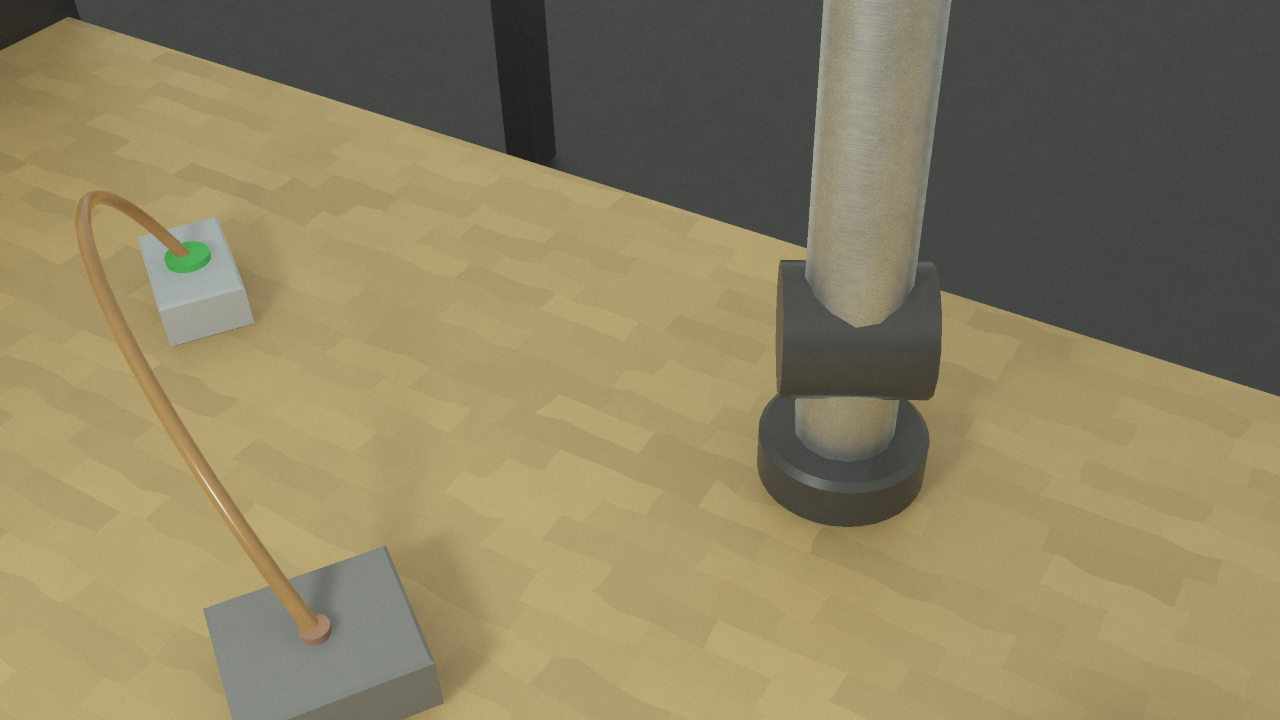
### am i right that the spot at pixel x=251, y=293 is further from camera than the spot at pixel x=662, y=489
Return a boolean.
True

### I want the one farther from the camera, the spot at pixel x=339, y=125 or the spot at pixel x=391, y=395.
The spot at pixel x=339, y=125

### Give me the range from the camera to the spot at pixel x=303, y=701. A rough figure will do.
Approx. 606 mm

